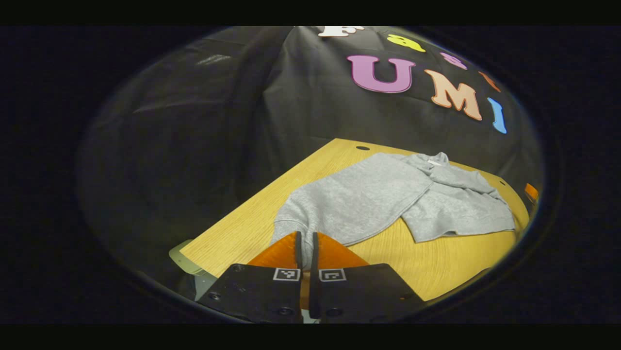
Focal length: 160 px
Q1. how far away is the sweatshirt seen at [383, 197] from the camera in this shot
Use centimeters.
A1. 25.4 cm.

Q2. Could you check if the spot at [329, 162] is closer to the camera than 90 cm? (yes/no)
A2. Yes

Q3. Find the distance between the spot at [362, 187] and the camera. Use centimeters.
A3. Estimated at 28.0 cm.

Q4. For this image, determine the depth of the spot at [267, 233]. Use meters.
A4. Its depth is about 0.185 m.

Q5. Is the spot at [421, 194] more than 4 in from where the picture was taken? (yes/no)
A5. Yes

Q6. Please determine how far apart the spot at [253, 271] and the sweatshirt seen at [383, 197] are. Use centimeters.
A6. It comes to 25.0 cm.

